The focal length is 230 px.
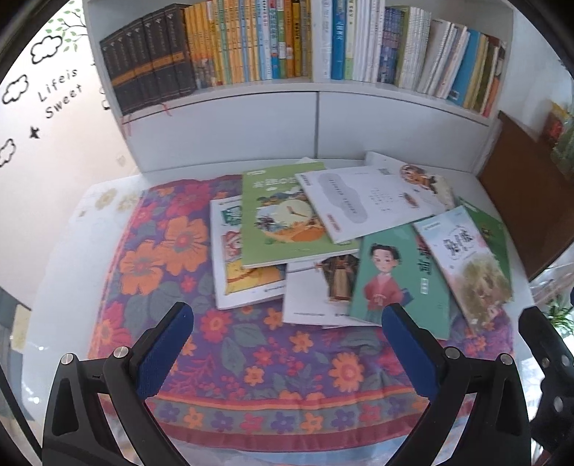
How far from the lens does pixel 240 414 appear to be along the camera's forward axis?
20.8 cm

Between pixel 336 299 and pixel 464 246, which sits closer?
pixel 336 299

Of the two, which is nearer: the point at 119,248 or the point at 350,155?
the point at 119,248

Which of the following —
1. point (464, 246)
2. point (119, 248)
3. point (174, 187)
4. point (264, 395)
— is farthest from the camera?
point (174, 187)

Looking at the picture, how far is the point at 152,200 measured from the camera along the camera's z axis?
17.88 inches

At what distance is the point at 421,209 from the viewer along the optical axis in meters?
0.370

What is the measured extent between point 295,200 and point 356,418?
34.9 centimetres

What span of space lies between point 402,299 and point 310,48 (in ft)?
1.554

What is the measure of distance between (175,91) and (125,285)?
1.391 ft

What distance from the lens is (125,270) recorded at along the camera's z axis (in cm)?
34.2

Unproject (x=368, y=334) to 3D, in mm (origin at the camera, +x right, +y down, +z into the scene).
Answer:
(109, 136, 267)

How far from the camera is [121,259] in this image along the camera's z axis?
0.358 meters

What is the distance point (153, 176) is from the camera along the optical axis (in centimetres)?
53.7

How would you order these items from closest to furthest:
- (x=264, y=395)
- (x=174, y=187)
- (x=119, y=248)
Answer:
(x=264, y=395), (x=119, y=248), (x=174, y=187)

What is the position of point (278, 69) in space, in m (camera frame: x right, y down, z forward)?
(-0.018, -0.359, 0.401)

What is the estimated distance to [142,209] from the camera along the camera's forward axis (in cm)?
43.7

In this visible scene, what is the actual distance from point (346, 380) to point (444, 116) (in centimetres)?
59.2

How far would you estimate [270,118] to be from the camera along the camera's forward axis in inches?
17.93

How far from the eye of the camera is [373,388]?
0.223 metres

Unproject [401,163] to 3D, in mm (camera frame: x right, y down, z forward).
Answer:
(284, -173, 490)

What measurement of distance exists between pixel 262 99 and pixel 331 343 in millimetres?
467

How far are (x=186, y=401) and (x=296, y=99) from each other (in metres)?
0.566

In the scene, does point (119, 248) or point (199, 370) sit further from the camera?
point (119, 248)
